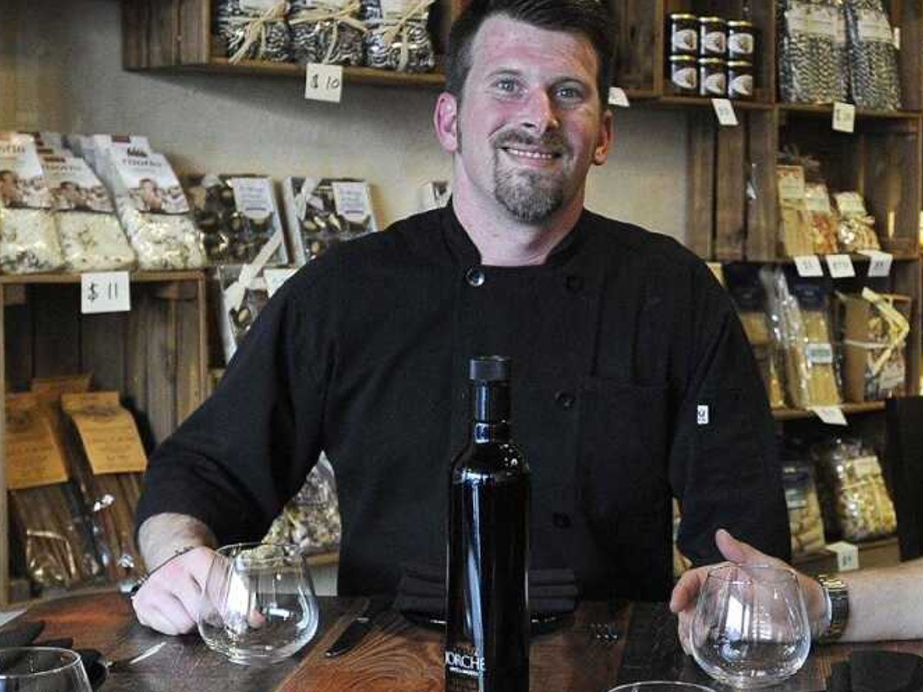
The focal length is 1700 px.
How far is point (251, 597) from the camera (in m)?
1.66
